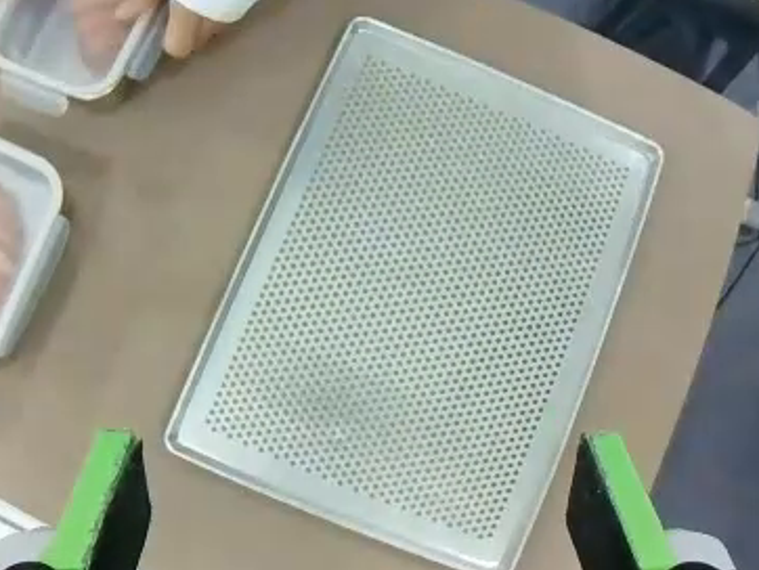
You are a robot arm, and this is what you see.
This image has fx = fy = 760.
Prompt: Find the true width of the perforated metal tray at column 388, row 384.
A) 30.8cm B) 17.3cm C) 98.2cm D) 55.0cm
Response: A

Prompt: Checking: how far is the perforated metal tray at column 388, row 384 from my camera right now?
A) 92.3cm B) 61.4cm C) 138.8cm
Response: B

